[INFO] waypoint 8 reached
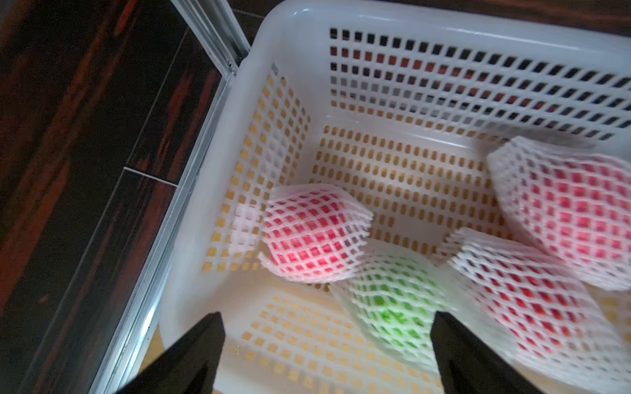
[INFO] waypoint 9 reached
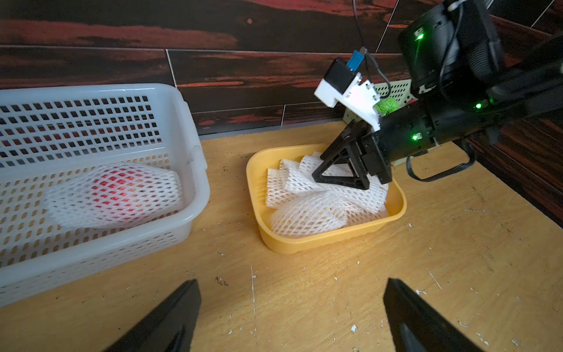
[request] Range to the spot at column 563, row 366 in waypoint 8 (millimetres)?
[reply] 143 millimeters
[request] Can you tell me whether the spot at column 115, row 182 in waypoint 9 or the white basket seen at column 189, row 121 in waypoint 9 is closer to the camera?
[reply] the spot at column 115, row 182 in waypoint 9
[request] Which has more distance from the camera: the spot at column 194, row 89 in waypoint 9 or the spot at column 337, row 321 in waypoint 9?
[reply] the spot at column 194, row 89 in waypoint 9
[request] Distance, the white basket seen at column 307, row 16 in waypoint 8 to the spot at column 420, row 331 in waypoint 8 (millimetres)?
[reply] 224 millimeters
